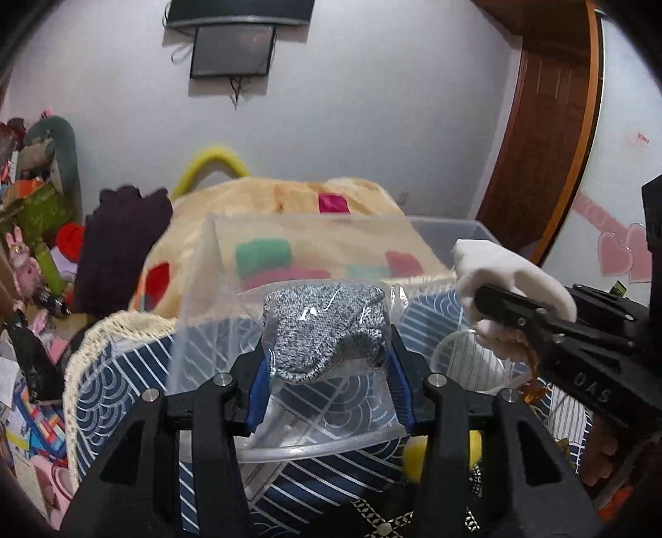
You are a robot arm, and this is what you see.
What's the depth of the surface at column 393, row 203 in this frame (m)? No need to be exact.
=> 0.79 m.
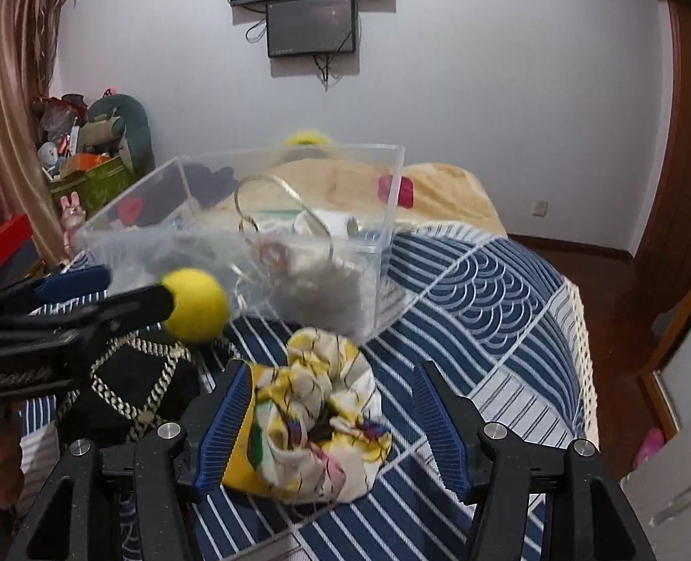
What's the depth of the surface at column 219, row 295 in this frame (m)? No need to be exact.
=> 0.18 m.
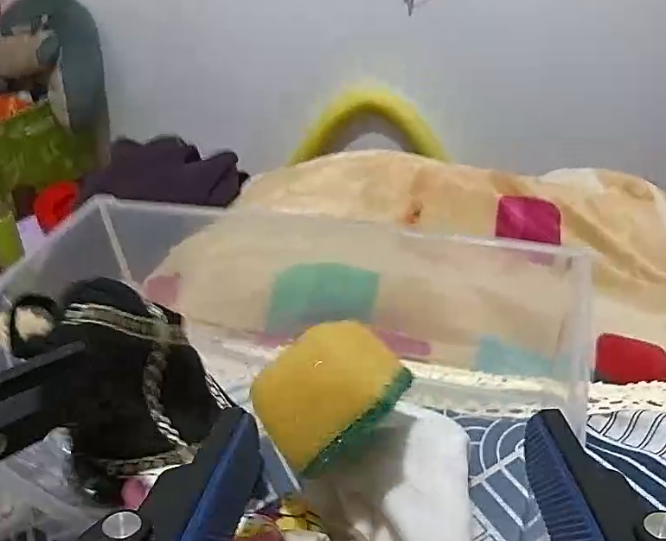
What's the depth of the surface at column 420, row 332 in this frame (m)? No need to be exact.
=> 0.24 m.
